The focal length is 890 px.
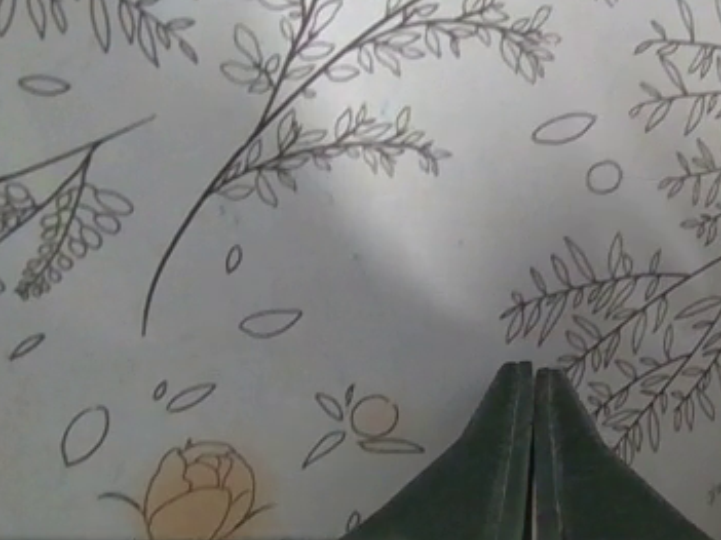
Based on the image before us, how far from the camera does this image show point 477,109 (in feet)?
0.456

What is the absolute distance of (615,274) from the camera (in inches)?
5.90

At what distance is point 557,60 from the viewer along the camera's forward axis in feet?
0.458

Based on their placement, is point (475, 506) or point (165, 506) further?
point (165, 506)

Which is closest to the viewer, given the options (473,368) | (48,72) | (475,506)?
(475,506)

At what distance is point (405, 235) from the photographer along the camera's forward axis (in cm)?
14.2

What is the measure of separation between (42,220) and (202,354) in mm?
29

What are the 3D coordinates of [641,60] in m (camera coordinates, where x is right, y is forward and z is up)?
(0.047, 0.142, 0.035)

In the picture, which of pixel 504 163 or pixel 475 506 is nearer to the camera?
pixel 475 506

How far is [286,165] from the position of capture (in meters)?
0.136

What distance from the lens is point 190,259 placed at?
0.137 meters

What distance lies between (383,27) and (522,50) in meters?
0.022

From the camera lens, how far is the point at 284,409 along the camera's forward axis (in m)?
0.144

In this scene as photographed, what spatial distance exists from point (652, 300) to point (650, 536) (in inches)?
3.31

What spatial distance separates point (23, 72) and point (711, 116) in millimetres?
106

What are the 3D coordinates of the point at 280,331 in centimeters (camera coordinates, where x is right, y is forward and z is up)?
(-1.1, 14.2, -0.9)

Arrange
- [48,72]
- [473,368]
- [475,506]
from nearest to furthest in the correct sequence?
[475,506] → [48,72] → [473,368]

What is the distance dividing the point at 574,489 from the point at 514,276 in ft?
0.206

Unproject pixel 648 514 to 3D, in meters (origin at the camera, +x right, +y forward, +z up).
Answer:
(0.027, 0.080, -0.023)

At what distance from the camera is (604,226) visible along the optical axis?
5.81 inches

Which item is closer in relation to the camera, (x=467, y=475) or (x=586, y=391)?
(x=467, y=475)

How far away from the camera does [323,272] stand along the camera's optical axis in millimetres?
140

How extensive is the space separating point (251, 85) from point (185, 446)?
0.182ft
